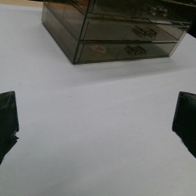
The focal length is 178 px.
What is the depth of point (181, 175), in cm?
17.0
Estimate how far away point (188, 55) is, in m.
0.410
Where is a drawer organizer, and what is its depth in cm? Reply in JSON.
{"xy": [118, 29], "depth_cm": 24.6}
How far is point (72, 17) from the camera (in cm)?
23.2
